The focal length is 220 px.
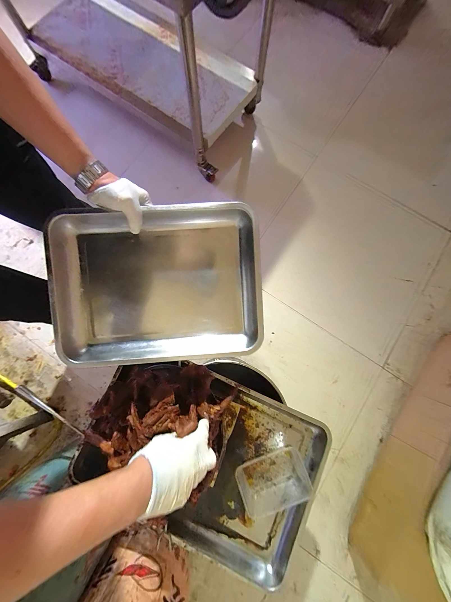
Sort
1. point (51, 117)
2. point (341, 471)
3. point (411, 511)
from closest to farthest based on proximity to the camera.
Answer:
1. point (51, 117)
2. point (411, 511)
3. point (341, 471)

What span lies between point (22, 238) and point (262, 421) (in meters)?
1.338

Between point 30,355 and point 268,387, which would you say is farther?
point 30,355

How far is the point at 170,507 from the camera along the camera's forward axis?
0.304m

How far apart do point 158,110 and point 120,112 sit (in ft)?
0.672

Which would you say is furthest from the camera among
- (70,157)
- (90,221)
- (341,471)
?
(341,471)

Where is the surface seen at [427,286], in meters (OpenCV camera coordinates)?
(0.970, -0.068, 1.048)

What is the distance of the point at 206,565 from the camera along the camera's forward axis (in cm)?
81.2

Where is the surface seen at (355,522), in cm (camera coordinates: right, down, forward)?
(48.7, 82.6, 81.4)

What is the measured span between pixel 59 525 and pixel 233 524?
1.711 feet

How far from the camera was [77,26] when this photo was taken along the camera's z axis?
3.436 feet

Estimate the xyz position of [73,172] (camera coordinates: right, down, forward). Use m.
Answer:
(-0.244, -0.207, 0.351)

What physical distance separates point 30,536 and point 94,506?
0.174 feet

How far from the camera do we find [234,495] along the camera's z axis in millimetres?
559

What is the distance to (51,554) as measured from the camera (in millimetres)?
200

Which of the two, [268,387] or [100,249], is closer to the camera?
[100,249]

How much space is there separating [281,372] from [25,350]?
1150 mm

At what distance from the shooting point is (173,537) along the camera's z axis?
518 millimetres

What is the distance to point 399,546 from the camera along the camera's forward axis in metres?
0.715

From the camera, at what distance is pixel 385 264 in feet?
3.705

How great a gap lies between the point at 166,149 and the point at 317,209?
2.763 ft

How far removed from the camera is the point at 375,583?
82.7 centimetres

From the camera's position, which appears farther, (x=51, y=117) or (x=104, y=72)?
(x=104, y=72)
